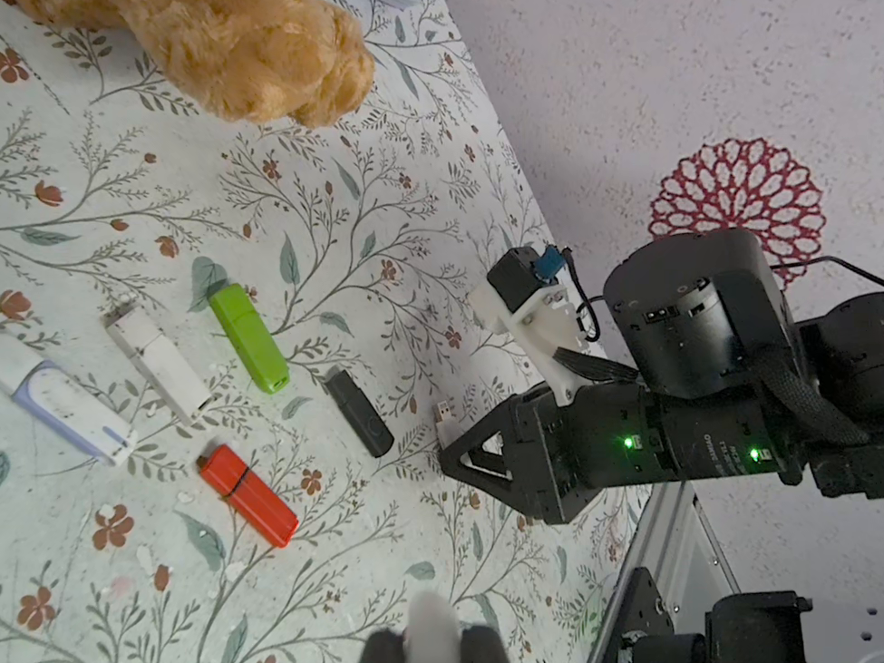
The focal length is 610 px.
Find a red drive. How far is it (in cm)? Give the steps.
Location: (227, 472)
Endpoints: (209, 456), (291, 535)
Apparent size = sqrt((291 - 209)**2 + (535 - 456)**2) = 114 px
Physical size ~ 5.7 cm
Distance from the camera = focal length * physical size / apparent size = 610 * 5.7 / 114 = 30.5 cm
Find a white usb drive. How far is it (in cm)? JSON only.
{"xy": [136, 333], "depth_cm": 28.6}
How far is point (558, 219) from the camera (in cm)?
76.7
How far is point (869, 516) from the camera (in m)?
0.710
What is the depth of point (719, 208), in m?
0.682
